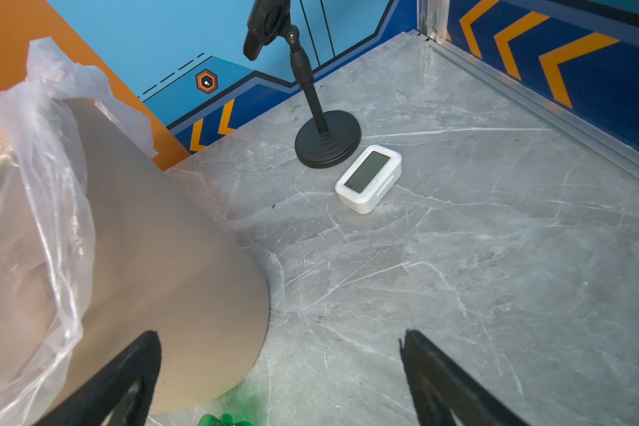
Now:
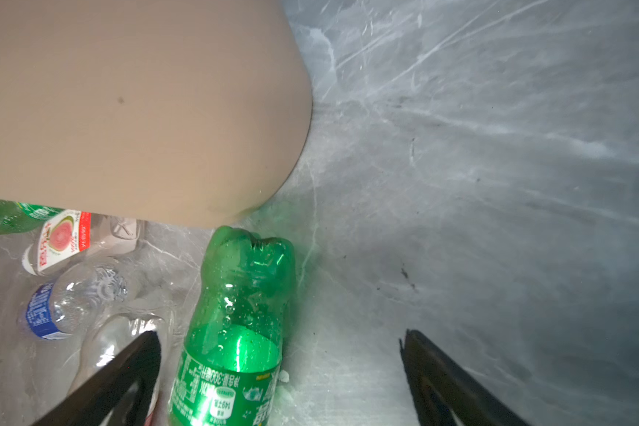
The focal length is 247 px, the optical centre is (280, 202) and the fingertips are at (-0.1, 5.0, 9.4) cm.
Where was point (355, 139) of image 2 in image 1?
[294, 341]
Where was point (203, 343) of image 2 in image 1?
out of view
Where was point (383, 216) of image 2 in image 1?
[310, 404]
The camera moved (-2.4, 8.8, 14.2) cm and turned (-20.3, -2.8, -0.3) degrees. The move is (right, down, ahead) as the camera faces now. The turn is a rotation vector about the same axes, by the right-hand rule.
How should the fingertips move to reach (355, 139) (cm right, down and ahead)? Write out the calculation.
Match in image 1: (294, 341)
Lens distortion: small, but non-square pixels can throw off triangulation
Estimated depth: about 18.6 cm
Right of the camera: about 5.6 cm
Down from the camera: about -4.4 cm
From the fingertips = (right, down, depth) - fingertips = (5.6, -4.4, 18.6) - (-0.1, 5.0, 9.4) = (5.7, -9.4, 9.2) cm
Between the fingers? no
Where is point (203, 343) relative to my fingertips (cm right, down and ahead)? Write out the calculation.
Match in image 1: out of view, so can't triangulate
Estimated depth: about 13.3 cm
Right of the camera: about -4.1 cm
Down from the camera: about 7.1 cm
From the fingertips = (right, down, depth) - fingertips = (-4.1, 7.1, 13.3) - (-0.1, 5.0, 9.4) = (-4.0, 2.1, 3.9) cm
Between the fingers? no
